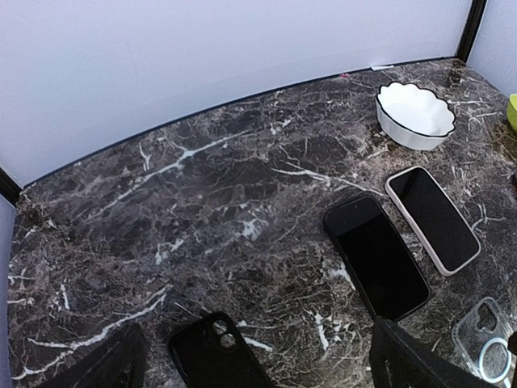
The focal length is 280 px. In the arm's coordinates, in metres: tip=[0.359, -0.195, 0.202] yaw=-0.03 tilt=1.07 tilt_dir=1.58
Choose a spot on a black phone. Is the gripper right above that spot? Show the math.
Black phone: pixel (212, 356)
Spot straight below the gripper: (270, 363)
Gap right in the picture ~ -0.057 m
Gap up in the picture ~ 0.006 m
Picture right, in the arm's axes = (cos(yaw), sin(yaw)) = (cos(-0.03), sin(-0.03)) = (1.000, -0.030)
Picture up, in the arm's axes = (-sin(yaw), cos(yaw)) = (0.030, 1.000)
Move = gap right * picture right + gap up * picture up = -0.057 * (1.000, -0.030) + 0.006 * (0.030, 1.000) = (-0.057, 0.008) m
New position = tip + move = (0.359, -0.195) + (-0.057, 0.008) = (0.302, -0.187) m
Distance to move = sqrt((-0.057)**2 + 0.008**2) = 0.058 m
Lined up (within 0.02 m)? 0.058 >= 0.02, so no
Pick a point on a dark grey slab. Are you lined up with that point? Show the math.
Dark grey slab: pixel (191, 220)
Spot straight below the gripper: (270, 363)
Gap right in the picture ~ -0.094 m
Gap up in the picture ~ 0.170 m
Picture right, in the arm's axes = (cos(yaw), sin(yaw)) = (cos(-0.03), sin(-0.03)) = (1.000, -0.030)
Picture up, in the arm's axes = (-sin(yaw), cos(yaw)) = (0.030, 1.000)
Move = gap right * picture right + gap up * picture up = -0.094 * (1.000, -0.030) + 0.170 * (0.030, 1.000) = (-0.089, 0.173) m
New position = tip + move = (0.359, -0.195) + (-0.089, 0.173) = (0.270, -0.022) m
Distance to move = sqrt((-0.089)**2 + 0.173**2) = 0.195 m
Lined up (within 0.02 m)? 0.195 >= 0.02, so no
